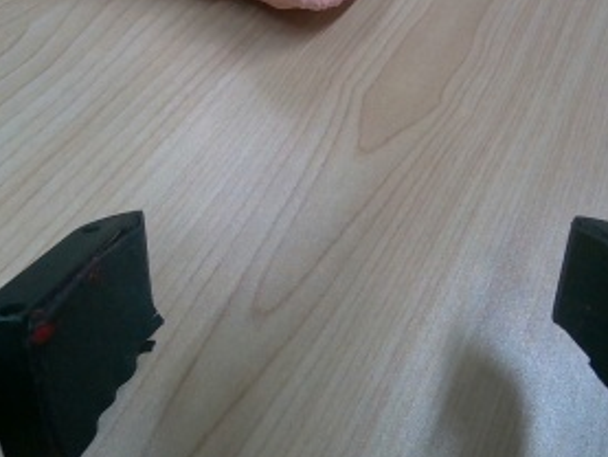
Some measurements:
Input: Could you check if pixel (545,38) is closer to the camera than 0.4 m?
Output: Yes
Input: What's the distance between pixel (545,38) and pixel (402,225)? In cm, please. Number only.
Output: 10.2
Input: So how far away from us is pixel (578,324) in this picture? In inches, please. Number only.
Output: 3.4
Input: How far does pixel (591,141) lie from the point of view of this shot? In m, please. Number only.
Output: 0.146
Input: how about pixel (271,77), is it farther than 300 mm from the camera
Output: No
